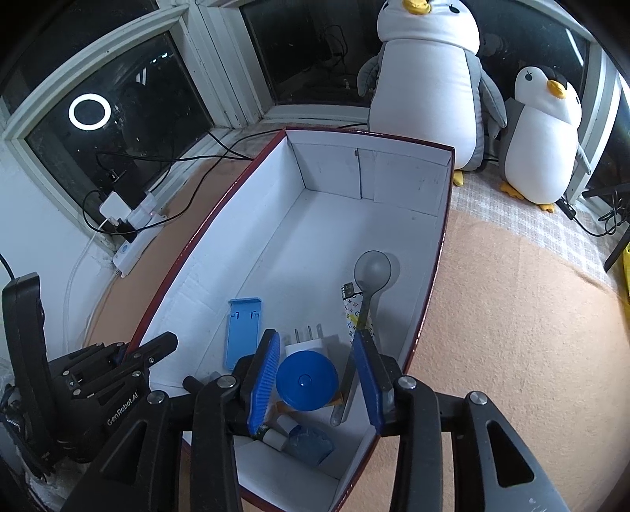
Input: How far does pixel (x=289, y=199) sit from pixel (x=148, y=314)? [millimeters]
Output: 219 millimeters
Input: How far does pixel (x=241, y=245) sit from pixel (x=501, y=226)? [millimeters]
Output: 323 millimeters
Input: How far does pixel (x=114, y=312) sit from pixel (x=415, y=334)? [millimeters]
Output: 439 millimeters
Input: which one closer to camera, pixel (x=415, y=334) or pixel (x=501, y=226)?
Output: pixel (x=415, y=334)
Input: Estimate the camera's range to pixel (x=238, y=332). [millimeters]
Output: 242 millimeters
Input: From the camera, how far is pixel (x=241, y=245)? [millimeters]
Output: 251 millimeters
Input: For pixel (x=148, y=314) and pixel (x=289, y=199), whose distance to the camera is larger?
Output: pixel (x=289, y=199)
Input: distance from camera to pixel (x=114, y=312)? [millimeters]
Output: 304 millimeters
